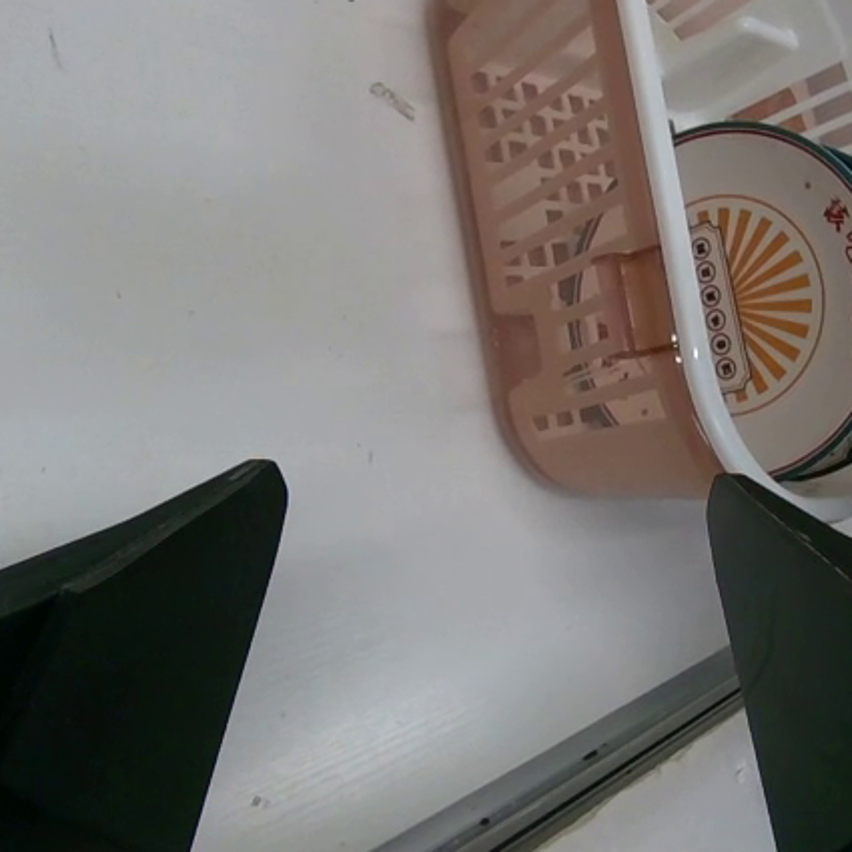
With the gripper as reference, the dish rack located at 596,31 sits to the right.
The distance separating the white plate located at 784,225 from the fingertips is 0.314 m.
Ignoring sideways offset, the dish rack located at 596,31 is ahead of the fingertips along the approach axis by 0.270 m.
